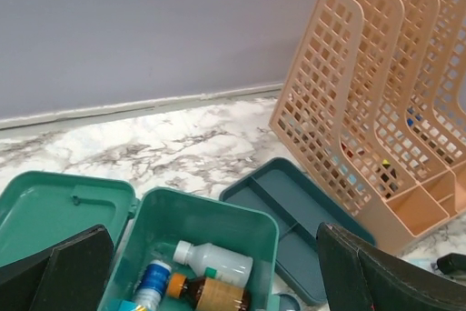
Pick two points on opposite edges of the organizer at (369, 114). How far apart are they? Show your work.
Physical size ≈ 37.3 cm
Edges: (269, 120), (462, 108)
Size in pixels = √((462 - 269)² + (120 - 108)²) = 193 px
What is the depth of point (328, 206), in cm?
57.8
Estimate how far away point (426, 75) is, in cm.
63.3
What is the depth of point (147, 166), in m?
0.571
